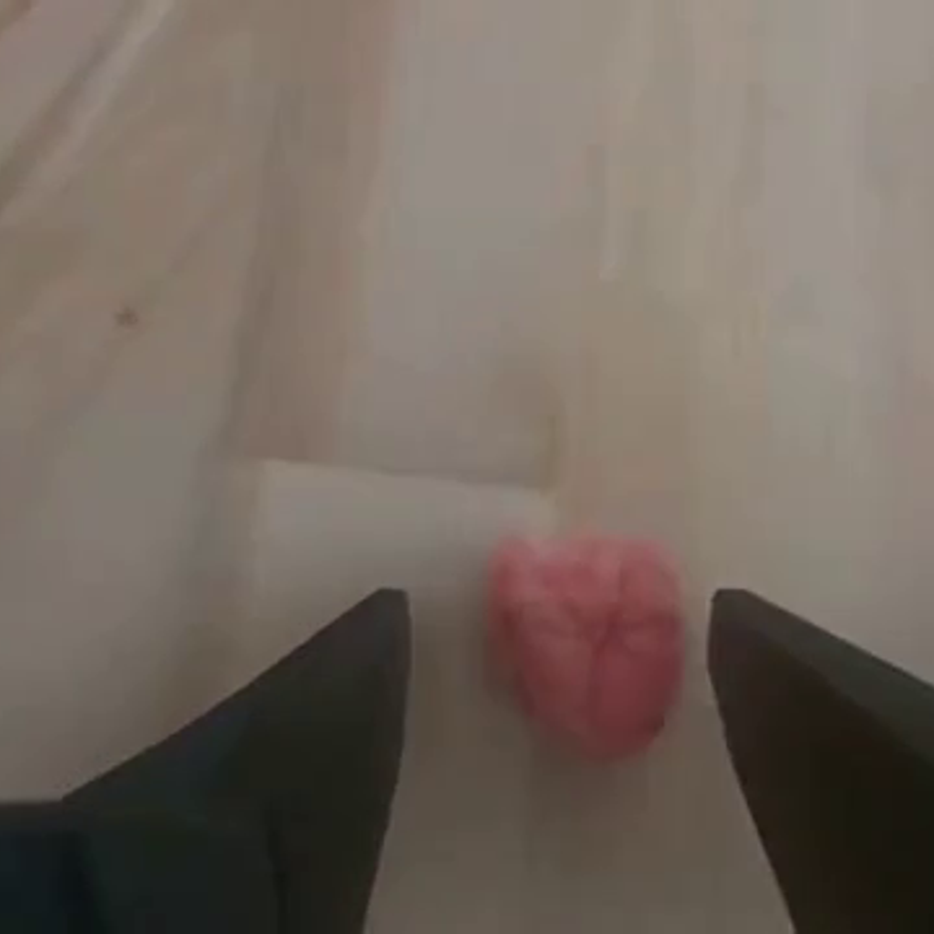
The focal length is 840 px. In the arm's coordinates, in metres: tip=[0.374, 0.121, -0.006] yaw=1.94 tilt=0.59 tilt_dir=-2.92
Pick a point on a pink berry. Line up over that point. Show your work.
Pink berry: at (587, 639)
Spot straight below the gripper: (572, 616)
Gap right in the picture: about 0.002 m
Gap up in the picture: about -0.003 m
Picture right, in the arm's axes = (cos(yaw), sin(yaw)) = (cos(1.94), sin(1.94)) = (-0.361, 0.933)
Picture up, in the arm's axes = (-sin(yaw), cos(yaw)) = (-0.933, -0.361)
Move = gap right * picture right + gap up * picture up = 0.002 * (-0.361, 0.933) + (-0.003) * (-0.933, -0.361) = (0.002, 0.003) m
Goal = tip + move = (0.374, 0.121) + (0.002, 0.003) = (0.376, 0.124) m
Distance to move = sqrt(0.002^2 + 0.003^2) = 0.004 m
Already lined up (within 0.02 m)? 0.004 < 0.02, so yes
